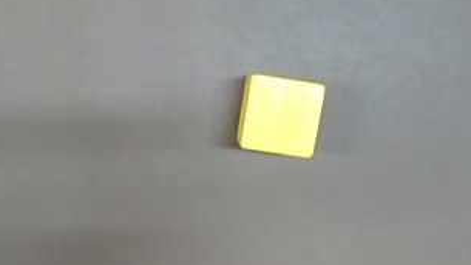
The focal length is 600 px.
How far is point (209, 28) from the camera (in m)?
0.427
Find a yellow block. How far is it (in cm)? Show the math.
Pixel: (280, 108)
Edge pixels: (241, 109), (318, 121)
Span in the image = √((318 − 241)² + (121 − 109)²) = 78 px
True span ≈ 5.2 cm
Distance from the camera = focal length × true span / span in the image = 600 × 5.2 / 78 = 40.0 cm
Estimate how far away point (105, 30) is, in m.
0.429
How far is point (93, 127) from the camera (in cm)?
44.3
